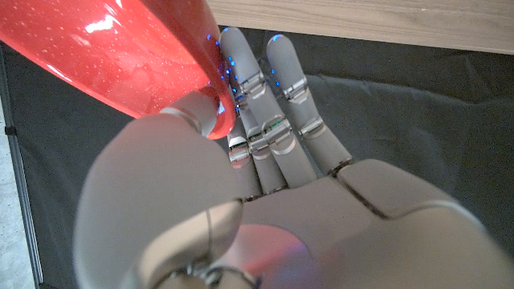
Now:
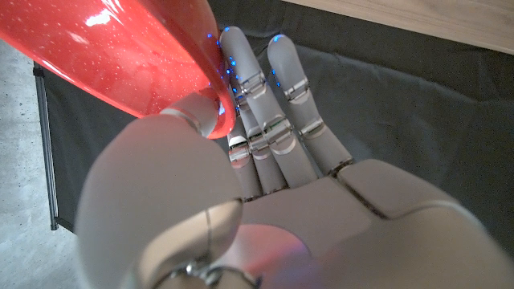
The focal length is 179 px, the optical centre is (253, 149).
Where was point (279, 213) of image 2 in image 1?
moved
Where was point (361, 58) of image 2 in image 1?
[349, 75]
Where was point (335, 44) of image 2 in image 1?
[320, 65]
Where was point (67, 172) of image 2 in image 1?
[49, 232]
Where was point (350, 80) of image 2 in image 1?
[341, 99]
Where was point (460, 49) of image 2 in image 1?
[446, 54]
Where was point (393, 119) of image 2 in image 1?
[391, 132]
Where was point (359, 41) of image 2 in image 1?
[344, 59]
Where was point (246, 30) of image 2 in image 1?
hidden
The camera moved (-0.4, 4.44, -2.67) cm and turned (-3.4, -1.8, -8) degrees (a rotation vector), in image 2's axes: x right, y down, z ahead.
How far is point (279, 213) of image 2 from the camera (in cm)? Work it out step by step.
Same point in image 1: it moved, so can't triangulate
Depth ≈ 7.0 cm
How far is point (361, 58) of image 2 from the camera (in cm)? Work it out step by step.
Same point in image 1: (349, 75)
Lens distortion: small, but non-square pixels can throw off triangulation
Depth ≈ 35.6 cm
